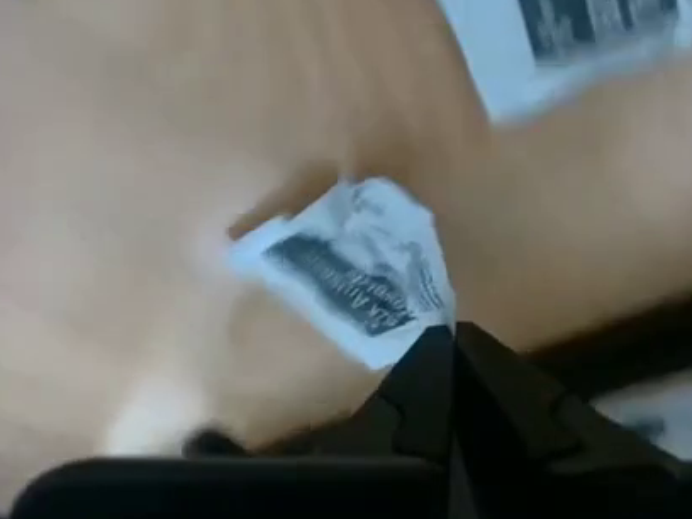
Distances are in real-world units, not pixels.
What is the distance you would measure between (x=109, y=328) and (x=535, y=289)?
12.4 cm

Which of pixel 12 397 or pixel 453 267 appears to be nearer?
pixel 453 267

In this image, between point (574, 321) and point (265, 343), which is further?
point (265, 343)

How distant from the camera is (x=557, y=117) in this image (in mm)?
94

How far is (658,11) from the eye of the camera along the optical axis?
0.075 meters

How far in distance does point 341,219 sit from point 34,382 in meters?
0.151

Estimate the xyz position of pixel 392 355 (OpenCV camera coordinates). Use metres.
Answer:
(0.013, 0.026, 0.149)

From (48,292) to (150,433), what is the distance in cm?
9.7

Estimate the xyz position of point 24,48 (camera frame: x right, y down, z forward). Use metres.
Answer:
(-0.055, -0.037, 0.099)

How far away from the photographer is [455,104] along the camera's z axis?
95 mm

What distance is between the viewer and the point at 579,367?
14.1 cm

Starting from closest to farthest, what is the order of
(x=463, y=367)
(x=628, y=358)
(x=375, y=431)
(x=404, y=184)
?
(x=375, y=431), (x=463, y=367), (x=404, y=184), (x=628, y=358)

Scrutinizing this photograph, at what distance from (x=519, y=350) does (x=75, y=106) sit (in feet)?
0.404

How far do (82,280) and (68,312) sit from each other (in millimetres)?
20

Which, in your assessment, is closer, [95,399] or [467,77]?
[467,77]

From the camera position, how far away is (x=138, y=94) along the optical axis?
103mm

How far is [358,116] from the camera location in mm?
100

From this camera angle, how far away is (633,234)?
0.114 m

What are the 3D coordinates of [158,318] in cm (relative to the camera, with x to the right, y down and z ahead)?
(-5.3, 1.7, 16.3)

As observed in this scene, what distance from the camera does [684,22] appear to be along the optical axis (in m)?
0.076

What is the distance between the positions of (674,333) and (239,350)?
121 millimetres

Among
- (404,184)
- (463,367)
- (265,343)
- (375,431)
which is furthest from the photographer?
(265,343)

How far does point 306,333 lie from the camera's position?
6.28 inches
